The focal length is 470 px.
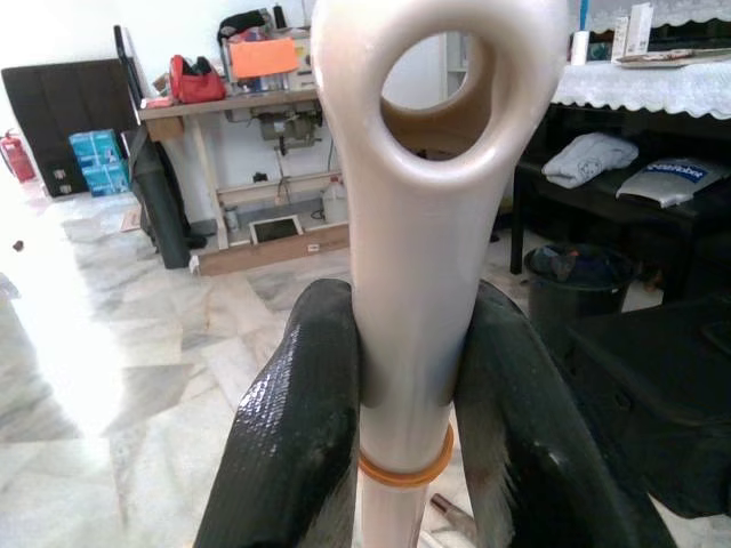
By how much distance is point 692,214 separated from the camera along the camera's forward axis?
1.02m

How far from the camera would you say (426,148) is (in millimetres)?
69

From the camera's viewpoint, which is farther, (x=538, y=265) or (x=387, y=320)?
(x=538, y=265)

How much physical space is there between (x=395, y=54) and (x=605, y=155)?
140.7 centimetres

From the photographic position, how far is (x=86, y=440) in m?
1.15

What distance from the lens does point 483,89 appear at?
0.06 metres

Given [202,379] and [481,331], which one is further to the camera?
[202,379]

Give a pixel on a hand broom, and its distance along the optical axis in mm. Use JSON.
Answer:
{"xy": [426, 217], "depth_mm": 62}

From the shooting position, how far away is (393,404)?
0.09 metres

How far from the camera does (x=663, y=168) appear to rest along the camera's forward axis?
115.1cm

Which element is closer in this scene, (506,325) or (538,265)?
(506,325)

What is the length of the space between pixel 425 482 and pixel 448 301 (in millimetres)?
58

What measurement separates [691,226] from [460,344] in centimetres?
118.4

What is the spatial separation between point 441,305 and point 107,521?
1.15m

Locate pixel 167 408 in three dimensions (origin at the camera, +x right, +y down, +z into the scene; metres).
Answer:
(-0.537, 0.362, 1.229)

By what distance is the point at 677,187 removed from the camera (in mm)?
1073

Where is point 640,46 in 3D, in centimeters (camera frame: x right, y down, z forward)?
(71.4, -59.6, 121.8)

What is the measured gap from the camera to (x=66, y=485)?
1.03 meters
